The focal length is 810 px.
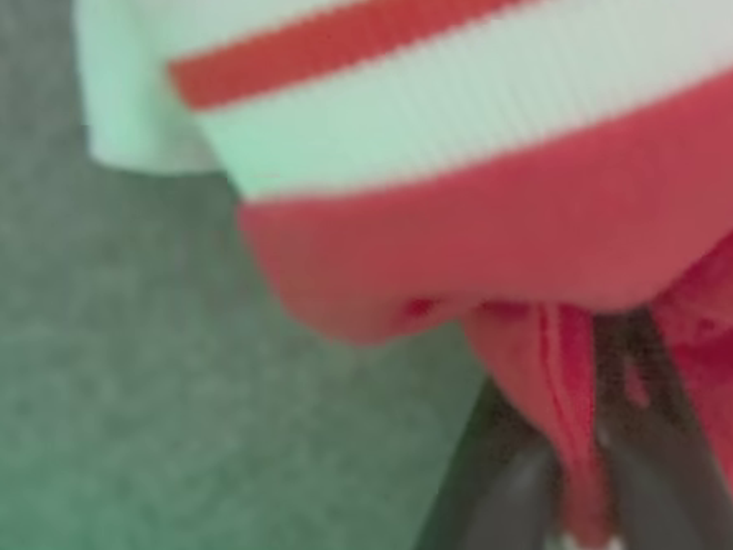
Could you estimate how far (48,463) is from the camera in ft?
0.296

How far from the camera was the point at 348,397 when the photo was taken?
0.094 metres

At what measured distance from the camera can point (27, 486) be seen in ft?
0.295

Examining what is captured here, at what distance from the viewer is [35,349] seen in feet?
0.292

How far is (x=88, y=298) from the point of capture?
0.293 feet

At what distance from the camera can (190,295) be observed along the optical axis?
9.1cm

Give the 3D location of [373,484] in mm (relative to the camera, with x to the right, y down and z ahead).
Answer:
(1, 23, 95)

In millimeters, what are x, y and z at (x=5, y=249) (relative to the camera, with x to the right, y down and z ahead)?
(-33, -3, 88)

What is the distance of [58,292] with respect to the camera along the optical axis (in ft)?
0.292

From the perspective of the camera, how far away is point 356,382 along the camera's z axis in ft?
0.309

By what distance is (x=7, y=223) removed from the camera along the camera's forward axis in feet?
0.288
